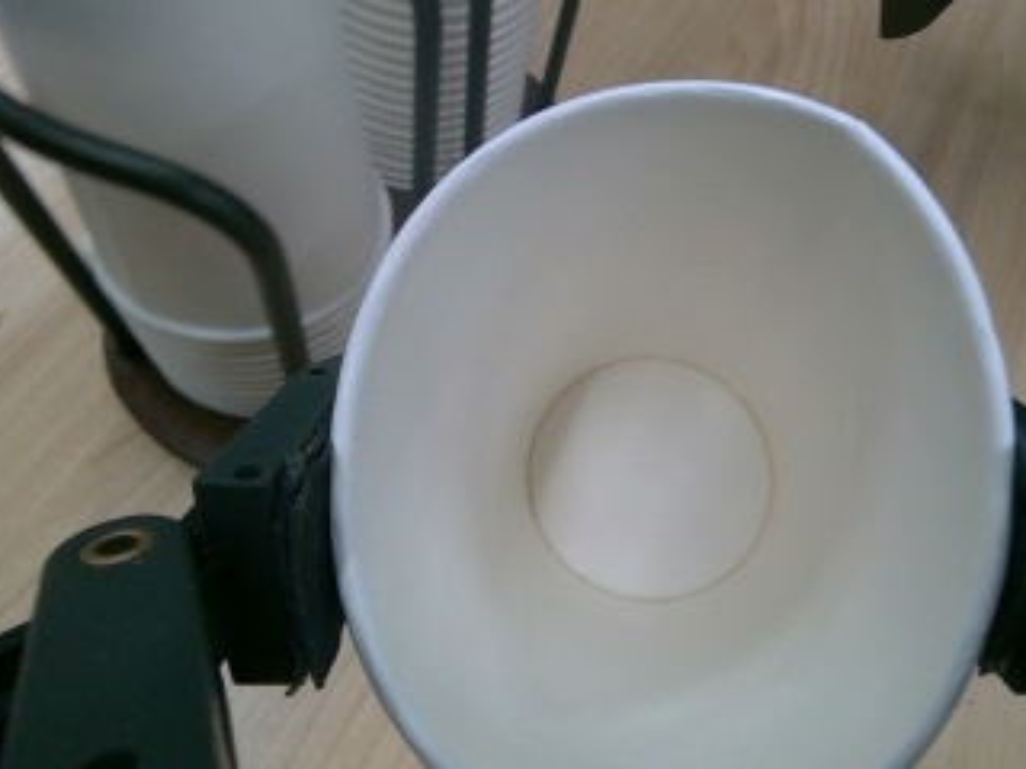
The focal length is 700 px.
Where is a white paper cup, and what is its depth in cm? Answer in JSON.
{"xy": [662, 434], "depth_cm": 12.9}
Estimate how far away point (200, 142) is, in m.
0.125
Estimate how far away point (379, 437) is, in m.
0.081
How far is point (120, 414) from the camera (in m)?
0.216
